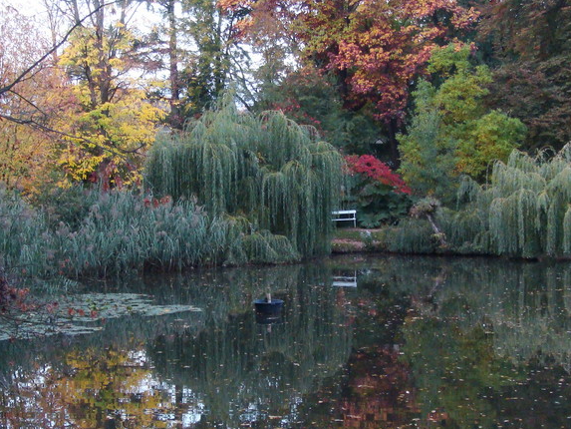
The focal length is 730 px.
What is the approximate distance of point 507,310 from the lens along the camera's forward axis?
33.4ft

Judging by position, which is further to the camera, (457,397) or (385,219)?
(385,219)

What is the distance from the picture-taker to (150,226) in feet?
50.0

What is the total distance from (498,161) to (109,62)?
1012cm

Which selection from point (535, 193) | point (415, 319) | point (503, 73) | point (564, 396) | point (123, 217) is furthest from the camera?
point (503, 73)

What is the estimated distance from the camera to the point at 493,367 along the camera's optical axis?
6818 mm

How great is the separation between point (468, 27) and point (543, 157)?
8338 millimetres

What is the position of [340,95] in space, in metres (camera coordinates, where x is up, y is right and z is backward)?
(4.43, 2.04, -27.49)

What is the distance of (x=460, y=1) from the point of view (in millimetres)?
28693

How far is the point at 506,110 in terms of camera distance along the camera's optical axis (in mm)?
23848

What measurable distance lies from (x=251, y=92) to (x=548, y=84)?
35.1 ft

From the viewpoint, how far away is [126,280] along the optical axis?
1461 centimetres

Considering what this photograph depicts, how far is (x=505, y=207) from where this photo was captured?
17.9 m

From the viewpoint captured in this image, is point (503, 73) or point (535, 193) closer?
point (535, 193)

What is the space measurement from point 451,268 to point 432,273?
1252 millimetres

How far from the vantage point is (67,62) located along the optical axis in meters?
18.2

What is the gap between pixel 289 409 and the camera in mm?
5579

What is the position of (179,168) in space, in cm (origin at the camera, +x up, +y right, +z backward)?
(111, -255, -1768)

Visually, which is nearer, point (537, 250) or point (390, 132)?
point (537, 250)

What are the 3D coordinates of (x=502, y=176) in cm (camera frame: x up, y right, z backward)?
(95, 544, -1840)

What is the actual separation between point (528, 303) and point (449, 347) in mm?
3570

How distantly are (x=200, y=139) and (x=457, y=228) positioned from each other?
736cm

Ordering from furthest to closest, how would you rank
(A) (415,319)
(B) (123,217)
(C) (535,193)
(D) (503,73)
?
(D) (503,73) → (C) (535,193) → (B) (123,217) → (A) (415,319)
